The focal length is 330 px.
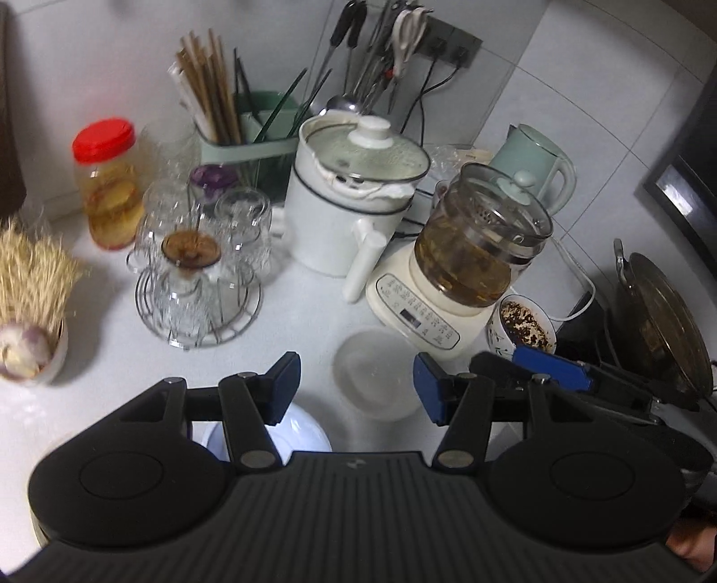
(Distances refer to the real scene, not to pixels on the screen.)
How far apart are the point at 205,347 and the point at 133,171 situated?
25.4cm

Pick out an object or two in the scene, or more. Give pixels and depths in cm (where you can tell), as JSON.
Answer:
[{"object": "shallow white plate", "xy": [377, 375], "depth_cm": 41.0}, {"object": "chopstick holder", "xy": [242, 135], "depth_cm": 42.6}, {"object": "dark wok lid", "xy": [663, 323]}, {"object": "white bowl", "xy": [274, 433]}, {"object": "red-capped jar", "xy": [110, 184], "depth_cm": 34.0}]

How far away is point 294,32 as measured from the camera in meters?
0.412

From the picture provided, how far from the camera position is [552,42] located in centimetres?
62.4

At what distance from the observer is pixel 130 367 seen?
311 millimetres

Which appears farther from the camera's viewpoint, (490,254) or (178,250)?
(490,254)

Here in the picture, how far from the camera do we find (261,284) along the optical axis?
44.8 centimetres

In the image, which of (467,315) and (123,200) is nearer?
(123,200)

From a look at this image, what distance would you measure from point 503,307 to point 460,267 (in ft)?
0.477

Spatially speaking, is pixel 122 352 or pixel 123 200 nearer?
pixel 122 352

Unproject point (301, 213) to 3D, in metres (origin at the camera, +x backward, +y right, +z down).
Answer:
(-0.429, -0.072, -0.089)

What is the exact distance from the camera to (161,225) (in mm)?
303

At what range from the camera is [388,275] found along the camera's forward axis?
484 mm

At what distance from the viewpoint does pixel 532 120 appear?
2.552ft

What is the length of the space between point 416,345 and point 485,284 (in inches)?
4.83

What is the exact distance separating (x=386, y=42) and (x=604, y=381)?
49.0 cm

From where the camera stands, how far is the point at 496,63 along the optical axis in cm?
70.7

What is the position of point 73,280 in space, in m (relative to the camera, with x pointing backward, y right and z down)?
(-0.263, -0.301, -0.001)
